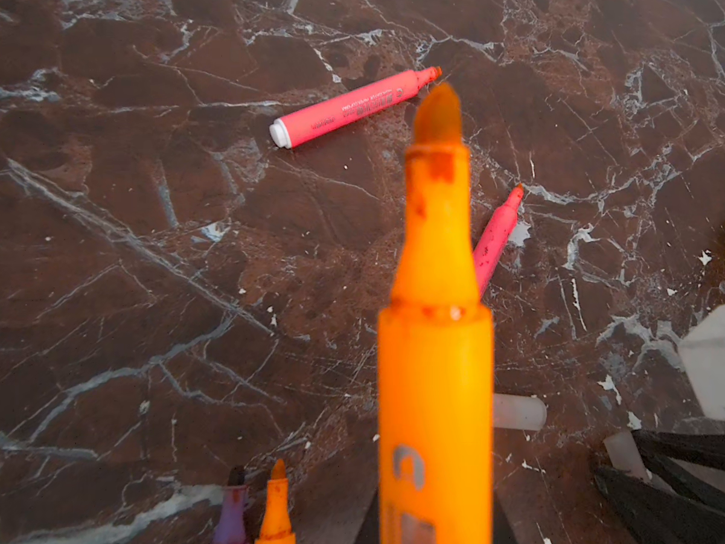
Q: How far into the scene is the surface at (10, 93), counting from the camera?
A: roughly 231 mm
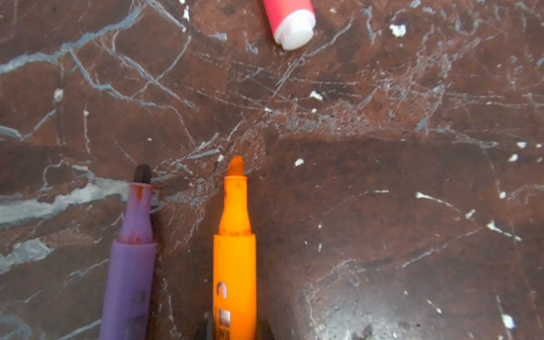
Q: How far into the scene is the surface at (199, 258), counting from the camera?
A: roughly 94 mm
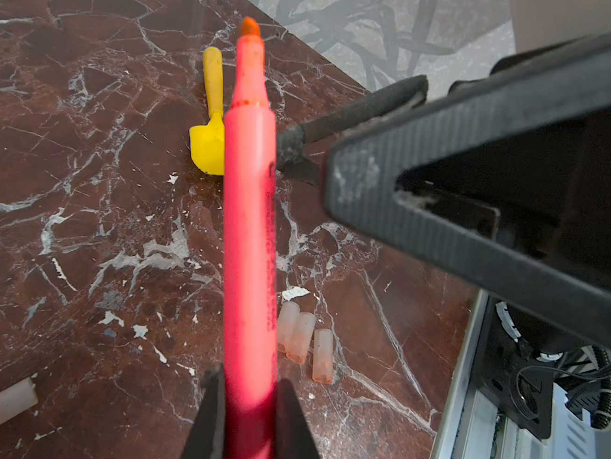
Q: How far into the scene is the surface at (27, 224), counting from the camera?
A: roughly 213 mm
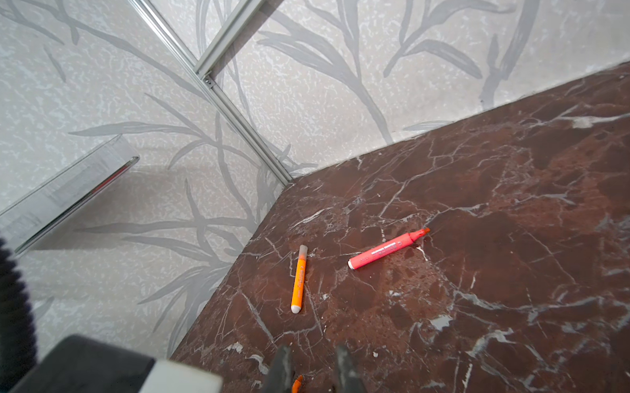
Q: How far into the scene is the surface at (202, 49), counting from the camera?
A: roughly 713 mm
